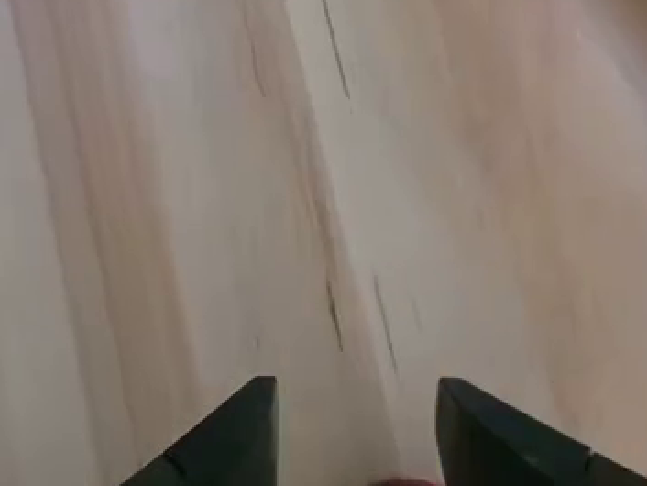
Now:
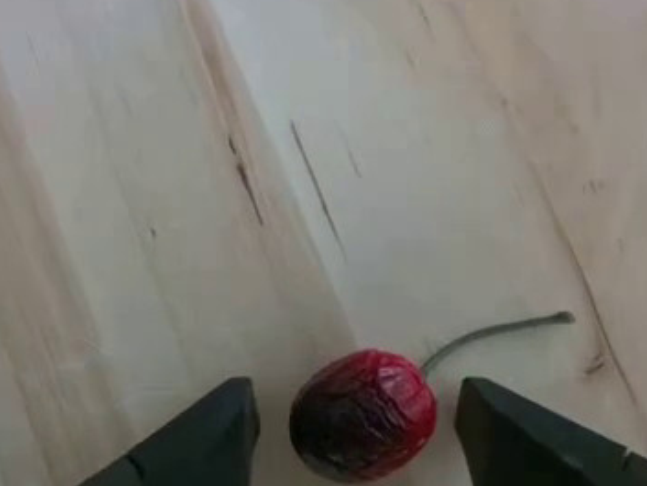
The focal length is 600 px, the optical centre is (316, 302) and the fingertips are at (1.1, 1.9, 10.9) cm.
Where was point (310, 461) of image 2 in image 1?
out of view
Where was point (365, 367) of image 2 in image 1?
out of view
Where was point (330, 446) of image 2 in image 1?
out of view
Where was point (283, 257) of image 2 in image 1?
[353, 379]
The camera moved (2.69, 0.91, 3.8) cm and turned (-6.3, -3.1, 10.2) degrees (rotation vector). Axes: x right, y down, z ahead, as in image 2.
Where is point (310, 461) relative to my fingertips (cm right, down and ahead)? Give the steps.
In image 1: out of view, so can't triangulate
Depth ~ 10.2 cm
Right of the camera = (x - centre x) * depth / focal length = (310 - 316) * 10.2 / 600 = -0.1 cm
Down from the camera = (y - centre y) * depth / focal length = (461 - 302) * 10.2 / 600 = 2.7 cm
Offset = (right, down, depth) - fingertips = (-0.1, 2.7, 10.2) - (1.1, 1.9, 10.9) = (-1.2, 0.8, -0.7) cm
Between the fingers? yes
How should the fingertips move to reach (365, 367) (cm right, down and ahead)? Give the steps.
In image 1: out of view, so can't triangulate
Depth ~ 9.9 cm
Right of the camera = (x - centre x) * depth / focal length = (365 - 316) * 9.9 / 600 = 0.8 cm
Down from the camera = (y - centre y) * depth / focal length = (367 - 302) * 9.9 / 600 = 1.1 cm
Offset = (right, down, depth) - fingertips = (0.8, 1.1, 9.9) - (1.1, 1.9, 10.9) = (-0.3, -0.8, -1.0) cm
Between the fingers? maybe
